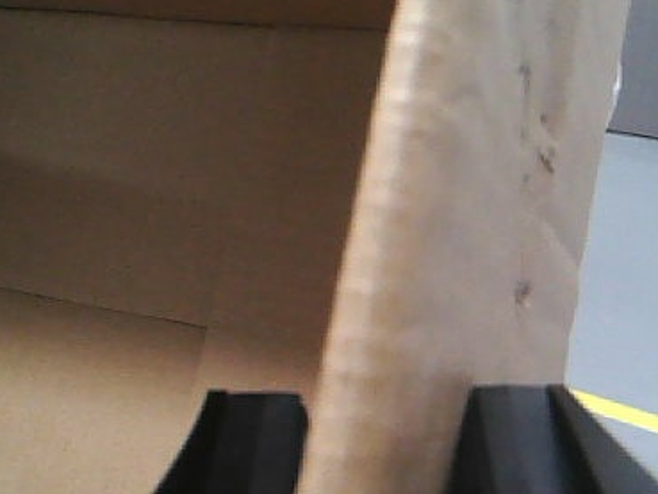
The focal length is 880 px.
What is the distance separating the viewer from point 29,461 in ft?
1.23

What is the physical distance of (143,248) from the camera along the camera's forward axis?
38.3 centimetres

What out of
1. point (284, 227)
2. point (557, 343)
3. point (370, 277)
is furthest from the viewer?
point (284, 227)

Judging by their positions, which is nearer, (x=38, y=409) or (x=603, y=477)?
(x=603, y=477)

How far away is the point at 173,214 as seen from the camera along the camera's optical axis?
0.38m

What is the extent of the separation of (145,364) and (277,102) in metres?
0.12

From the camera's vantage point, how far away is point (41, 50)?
425 millimetres

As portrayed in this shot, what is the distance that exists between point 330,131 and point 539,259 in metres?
0.21

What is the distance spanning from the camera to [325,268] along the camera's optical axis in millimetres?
348

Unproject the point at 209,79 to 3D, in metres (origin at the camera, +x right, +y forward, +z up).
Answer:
(-0.051, 0.383, 0.072)

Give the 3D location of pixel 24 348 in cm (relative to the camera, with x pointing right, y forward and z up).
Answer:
(-12.9, 39.3, -4.3)

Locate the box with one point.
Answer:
[75, 218]

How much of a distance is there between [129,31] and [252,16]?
0.226ft

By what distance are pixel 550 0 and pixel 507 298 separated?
46mm

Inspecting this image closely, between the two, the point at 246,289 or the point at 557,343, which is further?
the point at 246,289

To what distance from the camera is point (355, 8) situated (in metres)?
0.34

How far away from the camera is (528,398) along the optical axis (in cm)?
10.3

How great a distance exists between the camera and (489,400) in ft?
0.33
